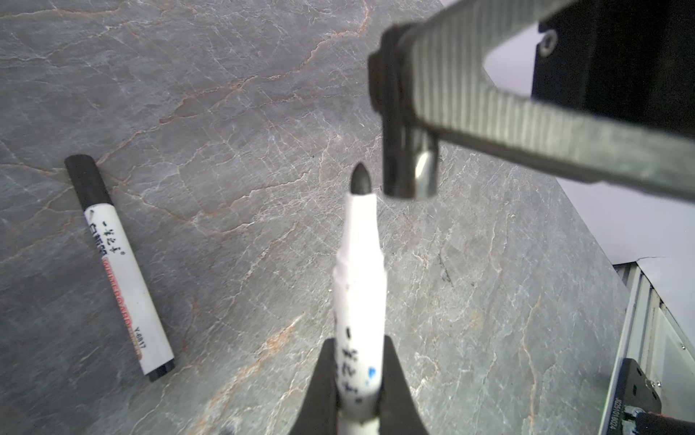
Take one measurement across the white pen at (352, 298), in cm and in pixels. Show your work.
True size ≈ 1.3 cm
Edges: (333, 299), (385, 298)
Size in the image = √((385 − 333)² + (299 − 298)²) = 52 px
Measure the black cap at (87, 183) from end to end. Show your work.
True size ≈ 3.3 cm
Edges: (76, 154), (96, 204)
Size in the image = √((96 − 76)² + (204 − 154)²) = 54 px
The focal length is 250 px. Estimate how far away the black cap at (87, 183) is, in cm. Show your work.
Distance from the camera = focal length × true size / size in the image = 250 × 3.3 / 54 = 15.3 cm
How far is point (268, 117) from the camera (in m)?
0.23
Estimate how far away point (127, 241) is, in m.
0.15
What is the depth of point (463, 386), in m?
0.23
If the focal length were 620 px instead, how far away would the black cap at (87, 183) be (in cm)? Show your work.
Distance from the camera = focal length × true size / size in the image = 620 × 3.3 / 54 = 37.9 cm
